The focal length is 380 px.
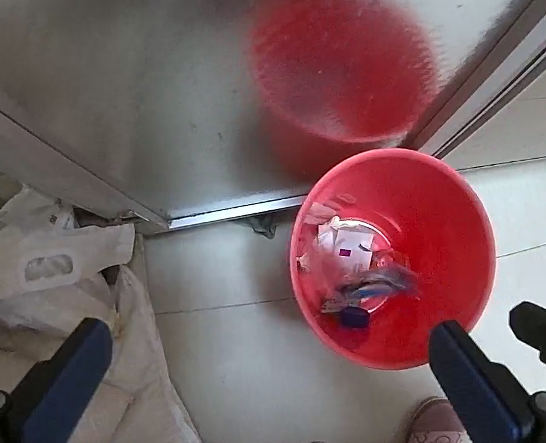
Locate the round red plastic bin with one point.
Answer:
(394, 260)

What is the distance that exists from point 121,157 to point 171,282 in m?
0.32

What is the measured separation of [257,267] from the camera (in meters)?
0.57

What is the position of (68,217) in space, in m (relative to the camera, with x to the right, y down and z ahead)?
(-0.218, -0.003, 0.359)

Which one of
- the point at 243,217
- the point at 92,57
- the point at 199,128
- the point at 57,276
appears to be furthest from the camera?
the point at 243,217

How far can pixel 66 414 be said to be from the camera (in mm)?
75

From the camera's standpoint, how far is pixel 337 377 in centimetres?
54.7

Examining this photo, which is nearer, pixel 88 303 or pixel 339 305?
pixel 88 303

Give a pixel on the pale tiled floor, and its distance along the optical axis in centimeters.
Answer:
(238, 352), 55.3 centimeters

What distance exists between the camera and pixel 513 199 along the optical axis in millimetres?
586

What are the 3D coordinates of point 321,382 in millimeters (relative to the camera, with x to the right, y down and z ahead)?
(77, 252, 546)

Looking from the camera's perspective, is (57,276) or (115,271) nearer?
(57,276)

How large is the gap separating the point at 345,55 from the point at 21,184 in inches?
11.47

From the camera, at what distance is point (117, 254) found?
0.43 meters

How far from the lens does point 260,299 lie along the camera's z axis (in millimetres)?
567

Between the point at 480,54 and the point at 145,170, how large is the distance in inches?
11.63

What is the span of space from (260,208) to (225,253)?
10.2 centimetres

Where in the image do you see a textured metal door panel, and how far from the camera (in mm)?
[79, 16], 126 mm

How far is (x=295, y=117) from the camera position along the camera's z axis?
0.28m

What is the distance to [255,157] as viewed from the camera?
0.36m
